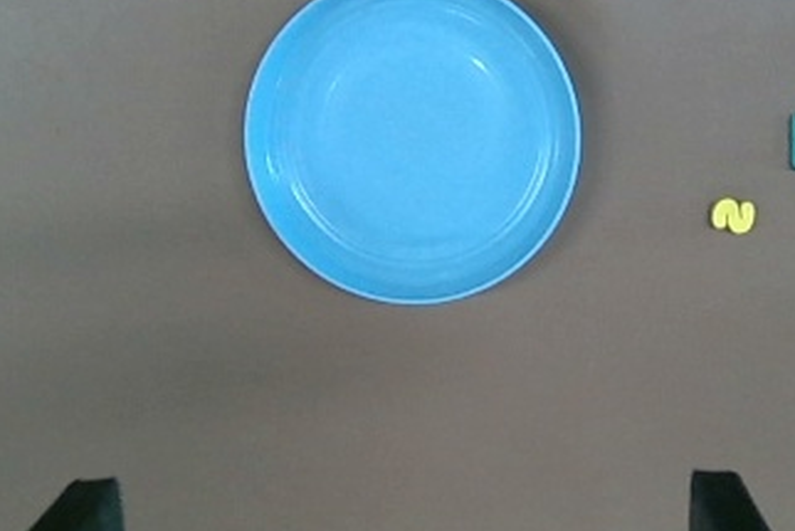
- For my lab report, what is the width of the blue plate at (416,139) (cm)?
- 19.9 cm
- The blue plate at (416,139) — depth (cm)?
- 58.0 cm
